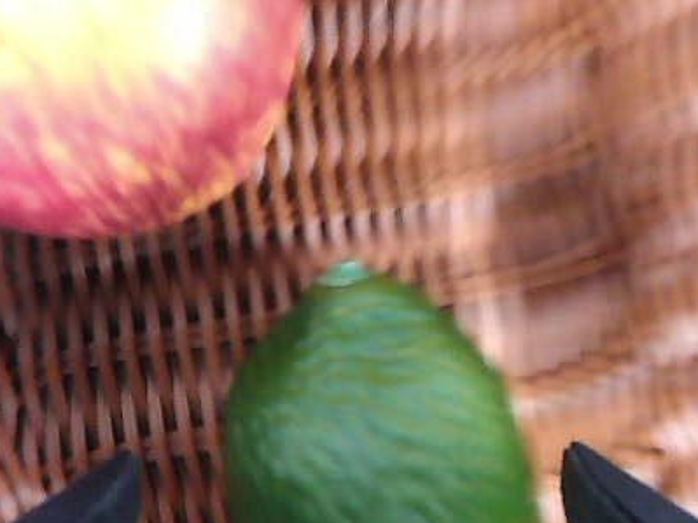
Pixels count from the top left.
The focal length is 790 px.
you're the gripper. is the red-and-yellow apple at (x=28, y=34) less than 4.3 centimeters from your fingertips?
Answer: No.
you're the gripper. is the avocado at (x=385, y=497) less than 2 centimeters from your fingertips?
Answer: Yes.
